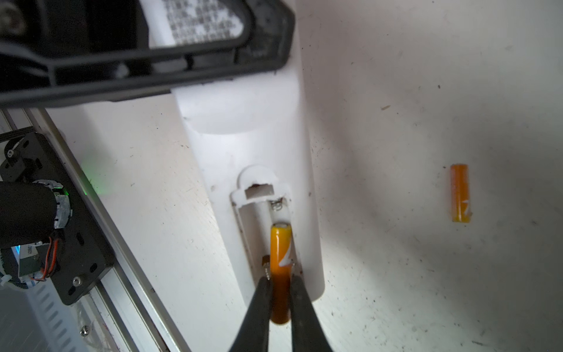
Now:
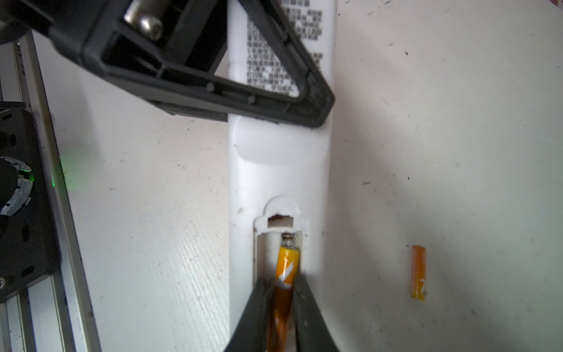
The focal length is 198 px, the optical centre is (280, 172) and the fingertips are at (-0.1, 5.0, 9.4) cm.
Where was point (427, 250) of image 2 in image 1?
[469, 167]
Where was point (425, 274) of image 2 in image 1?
[469, 193]
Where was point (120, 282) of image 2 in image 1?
[166, 262]
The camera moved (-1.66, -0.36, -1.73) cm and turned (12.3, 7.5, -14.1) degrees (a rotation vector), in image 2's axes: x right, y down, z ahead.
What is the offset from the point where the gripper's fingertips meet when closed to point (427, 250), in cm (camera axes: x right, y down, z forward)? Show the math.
In image 1: (469, 167)
Lens distortion: small
Without the rotation = (469, 167) rotated by (-12.3, -7.5, 14.1) degrees = (422, 248)
Parallax in x = 422 - 427 = -5 px, too small to triangulate
Estimated depth: about 19.3 cm
Right of the camera: about 14.3 cm
Down from the camera: about 7.1 cm
Offset = (right, down, depth) - fingertips = (14.3, 7.1, 19.3) - (-0.1, 5.0, 9.4) = (14.4, 2.1, 9.9) cm
If I closed now, would that point be between the fingertips? no
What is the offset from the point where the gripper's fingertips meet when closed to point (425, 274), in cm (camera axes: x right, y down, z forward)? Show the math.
In image 1: (469, 193)
Lens distortion: small
Without the rotation = (469, 193) rotated by (-12.3, -7.5, 14.1) degrees = (420, 274)
Parallax in x = 420 - 425 = -5 px, too small to triangulate
Estimated depth: about 18.6 cm
Right of the camera: about 13.7 cm
Down from the camera: about 8.9 cm
Offset = (right, down, depth) - fingertips = (13.7, 8.9, 18.6) - (-0.1, 5.0, 9.4) = (13.8, 3.9, 9.2) cm
If I closed now, would that point be between the fingertips? no
